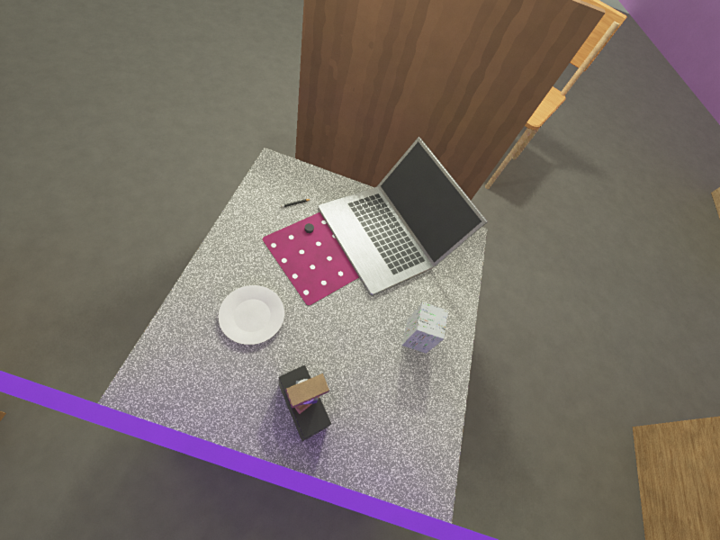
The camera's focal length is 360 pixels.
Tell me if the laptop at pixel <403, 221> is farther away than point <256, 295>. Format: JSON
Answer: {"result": true}
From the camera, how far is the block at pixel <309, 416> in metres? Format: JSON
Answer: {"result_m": 0.707}
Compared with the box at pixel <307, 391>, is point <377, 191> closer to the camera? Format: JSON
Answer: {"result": false}
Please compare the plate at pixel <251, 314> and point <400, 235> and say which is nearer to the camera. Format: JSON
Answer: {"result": "plate at pixel <251, 314>"}
